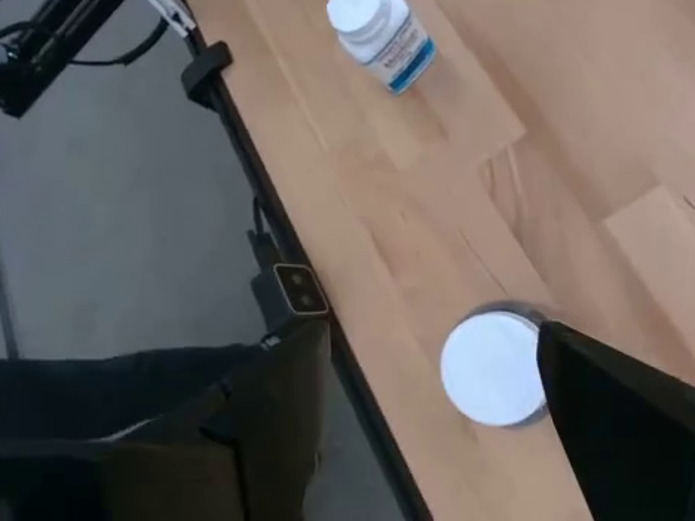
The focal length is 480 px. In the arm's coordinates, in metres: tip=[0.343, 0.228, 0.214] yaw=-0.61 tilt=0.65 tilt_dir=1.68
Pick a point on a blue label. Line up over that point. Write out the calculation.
Blue label: at (413, 64)
Spot straight below the gripper: (566, 323)
Error right in the picture ≈ -0.098 m
Error up in the picture ≈ 0.189 m
Picture right, in the arm's axes = (cos(yaw), sin(yaw)) = (cos(-0.61), sin(-0.61)) = (0.820, -0.573)
Picture up, in the arm's axes = (-sin(yaw), cos(yaw)) = (0.573, 0.820)
Move = error right · picture right + error up · picture up = -0.098 · (0.820, -0.573) + 0.189 · (0.573, 0.820) = (0.028, 0.211) m
New position = tip + move = (0.343, 0.228) + (0.028, 0.211) = (0.371, 0.439) m
Distance to move = √(0.028² + 0.211²) = 0.213 m
Lined up before moving (within 0.02 m)? 0.213 ≥ 0.02, so no
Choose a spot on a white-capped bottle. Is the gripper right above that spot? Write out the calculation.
White-capped bottle: at (492, 368)
Spot straight below the gripper: (566, 323)
Error right in the picture ≈ -0.018 m
Error up in the picture ≈ -0.018 m
Picture right, in the arm's axes = (cos(yaw), sin(yaw)) = (cos(-0.61), sin(-0.61)) = (0.820, -0.573)
Picture up, in the arm's axes = (-sin(yaw), cos(yaw)) = (0.573, 0.820)
Move = error right · picture right + error up · picture up = -0.018 · (0.820, -0.573) + (-0.018) · (0.573, 0.820) = (-0.025, -0.004) m
New position = tip + move = (0.343, 0.228) + (-0.025, -0.004) = (0.318, 0.224) m
Distance to move = √((-0.025)² + (-0.004)²) = 0.025 m
Lined up (within 0.02 m)? 0.025 ≥ 0.02, so no
